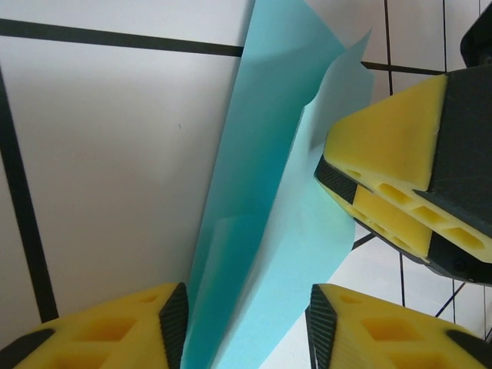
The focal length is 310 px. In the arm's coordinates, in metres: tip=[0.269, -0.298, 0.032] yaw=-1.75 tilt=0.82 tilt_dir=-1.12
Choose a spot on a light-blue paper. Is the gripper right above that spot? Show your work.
Light-blue paper: at (304, 241)
Where the gripper would land: (208, 279)
Offset right in the image ≈ 0.053 m
Offset up in the image ≈ 0.007 m
Image right, in the arm's axes = (cos(yaw), sin(yaw)) = (cos(-1.75), sin(-1.75)) = (-0.178, -0.984)
Image up, in the arm's axes = (-sin(yaw), cos(yaw)) = (0.984, -0.178)
Move = offset right × image right + offset up × image up = 0.053 × (-0.178, -0.984) + 0.007 × (0.984, -0.178) = (-0.003, -0.053) m
New position = tip + move = (0.269, -0.298) + (-0.003, -0.053) = (0.266, -0.351) m
Length of the move = √((-0.003)² + (-0.053)²) = 0.053 m
Lined up (within 0.02 m)? 0.053 ≥ 0.02, so no
